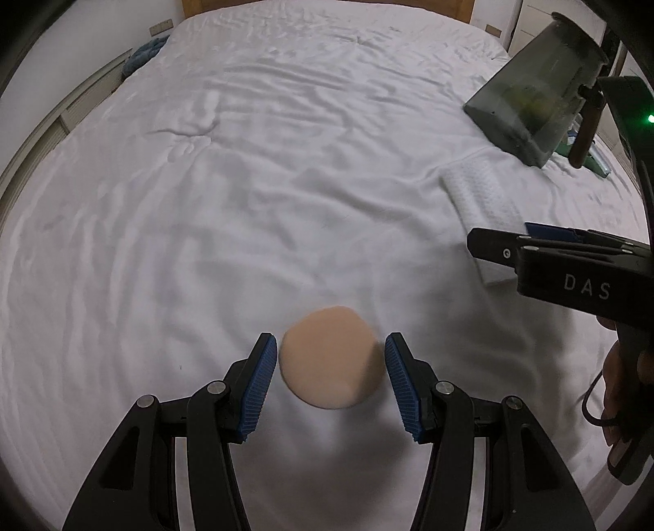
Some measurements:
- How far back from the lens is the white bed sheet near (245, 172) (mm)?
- 168 mm
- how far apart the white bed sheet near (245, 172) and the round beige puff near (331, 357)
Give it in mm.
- 142 mm
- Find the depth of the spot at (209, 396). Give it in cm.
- 6.9 cm
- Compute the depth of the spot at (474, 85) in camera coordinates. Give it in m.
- 0.288 m
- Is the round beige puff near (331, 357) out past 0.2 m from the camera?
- No
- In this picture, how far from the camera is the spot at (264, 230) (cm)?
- 14.8 cm
